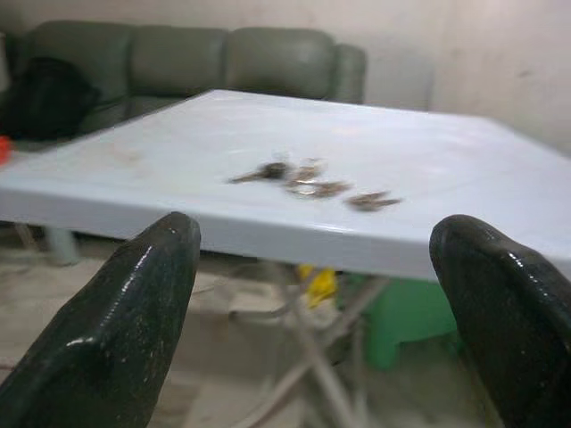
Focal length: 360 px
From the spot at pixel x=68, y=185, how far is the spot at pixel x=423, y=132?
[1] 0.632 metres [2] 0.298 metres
[1]
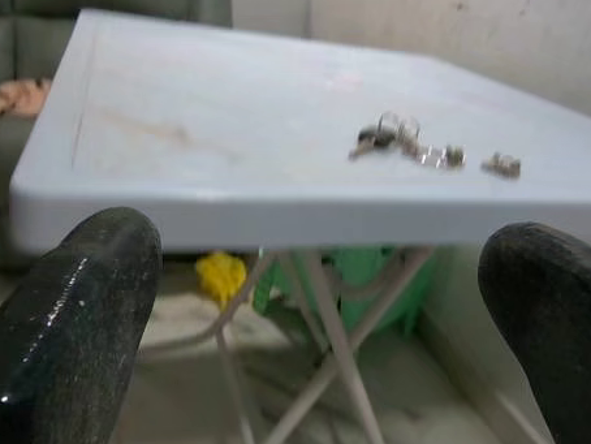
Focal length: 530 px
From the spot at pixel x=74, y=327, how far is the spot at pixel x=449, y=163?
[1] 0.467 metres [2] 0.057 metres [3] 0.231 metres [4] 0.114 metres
[1]
